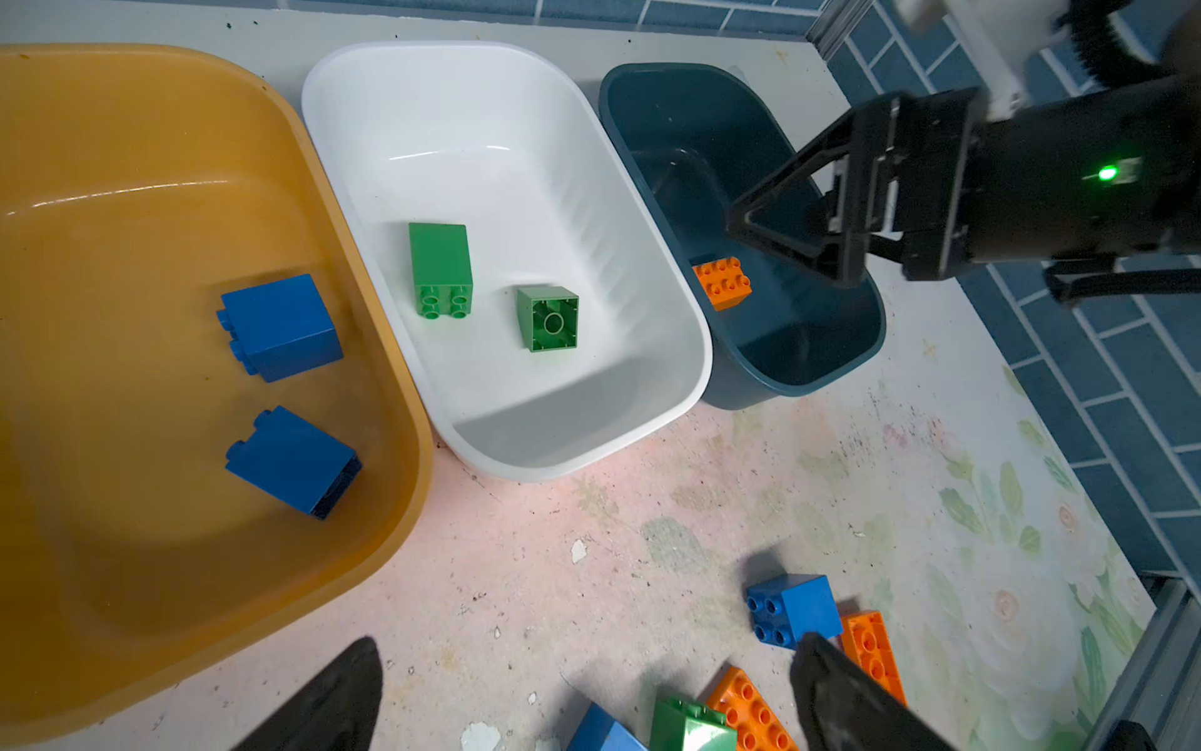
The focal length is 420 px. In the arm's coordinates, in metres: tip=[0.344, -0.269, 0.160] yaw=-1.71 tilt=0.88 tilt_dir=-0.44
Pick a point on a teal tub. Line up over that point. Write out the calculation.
Teal tub: pixel (676, 110)
Going straight down, the gripper lands at: (485, 612)
Gap right in the image ~ 0.117 m
Gap up in the image ~ 0.342 m
Image right, in the arm's axes = (cos(yaw), sin(yaw)) = (cos(-1.71), sin(-1.71)) = (-0.139, -0.990)
Image up, in the arm's axes = (-sin(yaw), cos(yaw)) = (0.990, -0.139)
Move = gap right * image right + gap up * image up = 0.117 * (-0.139, -0.990) + 0.342 * (0.990, -0.139) = (0.322, -0.163) m
Goal = tip + move = (0.344, -0.269) + (0.322, -0.163) = (0.666, -0.432) m
Length of the move = sqrt(0.322**2 + (-0.163)**2) = 0.361 m
Lined up before moving (within 0.02 m)? 0.361 >= 0.02, so no
